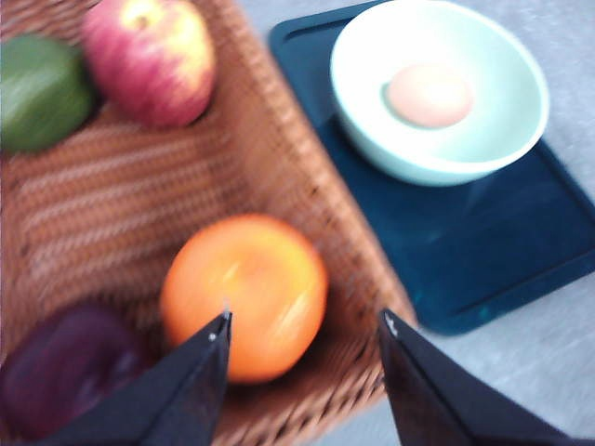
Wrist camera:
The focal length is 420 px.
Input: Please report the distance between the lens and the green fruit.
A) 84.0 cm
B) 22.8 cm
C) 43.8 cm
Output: B) 22.8 cm
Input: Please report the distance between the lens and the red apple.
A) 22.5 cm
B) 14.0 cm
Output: A) 22.5 cm
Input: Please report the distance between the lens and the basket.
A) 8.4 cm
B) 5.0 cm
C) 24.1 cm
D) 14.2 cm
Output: C) 24.1 cm
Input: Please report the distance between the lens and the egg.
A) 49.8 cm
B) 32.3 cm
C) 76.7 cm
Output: B) 32.3 cm
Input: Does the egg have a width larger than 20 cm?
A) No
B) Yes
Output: A) No
